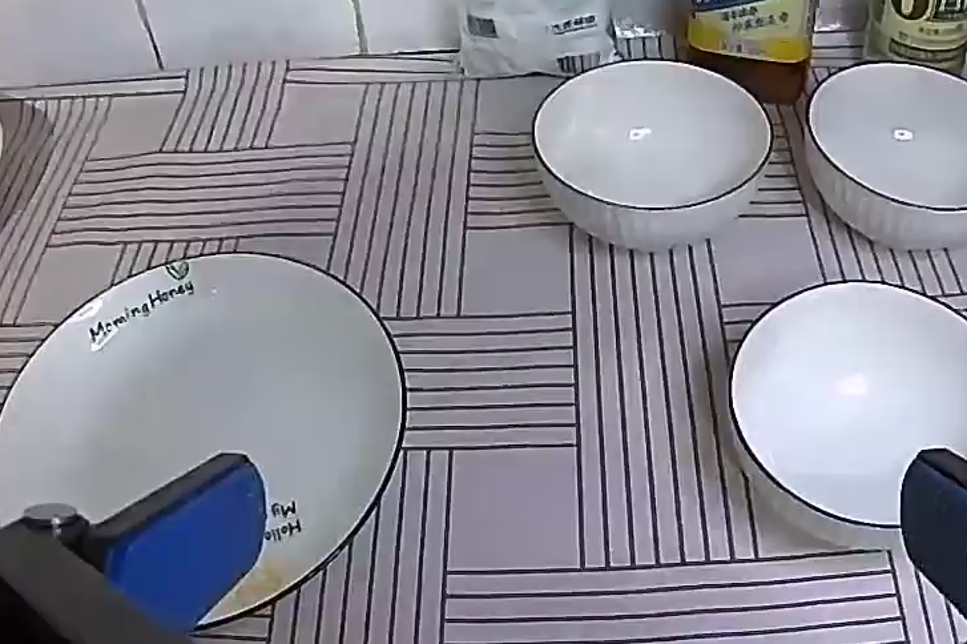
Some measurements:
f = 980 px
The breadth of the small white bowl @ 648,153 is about 117 millimetres.
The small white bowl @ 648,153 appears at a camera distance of 530 millimetres.
